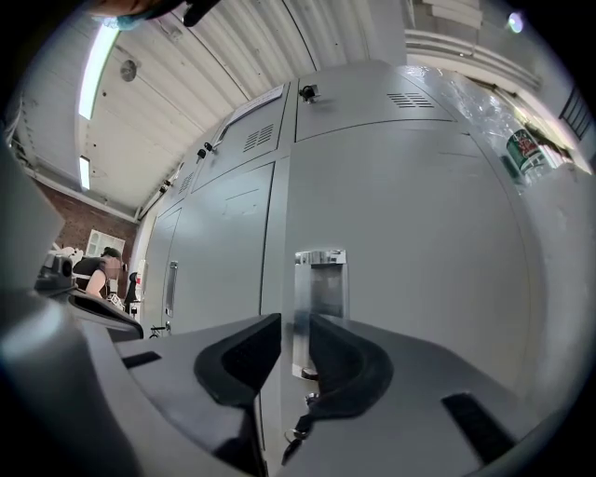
quick q: the handle located at <320, 298> farther from cam than the spot at pixel <363, 317>? Answer yes or no. yes
Between the spot at pixel <404, 182> and the spot at pixel <229, 263>, which is at greater depth? spot at pixel <229, 263>
Give the depth of the spot at pixel <193, 187> relative to the camera. Measure in centimetres. Round it. 30
Of the two, the spot at pixel <177, 182> and the spot at pixel <327, 120>, which one is farther back? spot at pixel <177, 182>
How far off is the spot at pixel <390, 238> from whoever took this picture, in centimetres? Round it. 10
Please estimate how far the spot at pixel <404, 182> lies from the handle located at <320, 298>. Measure in centimetres. Round it. 14
